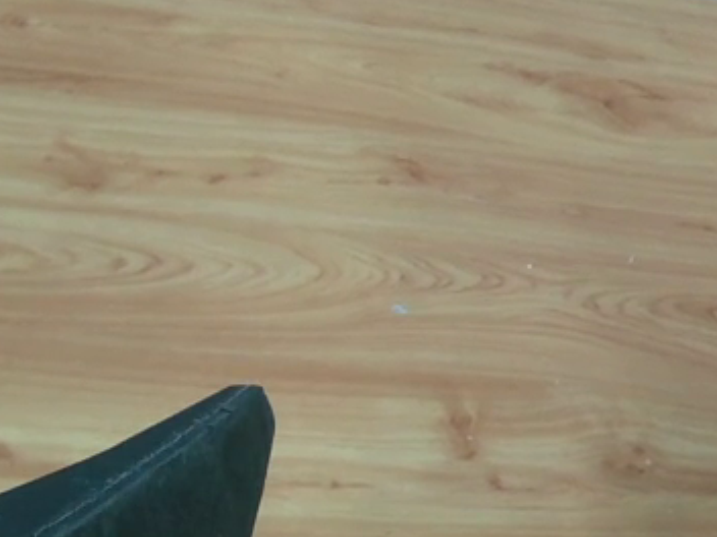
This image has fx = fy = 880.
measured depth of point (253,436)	14.5 centimeters
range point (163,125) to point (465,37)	22.0 centimeters
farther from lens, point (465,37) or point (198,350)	Point (465,37)
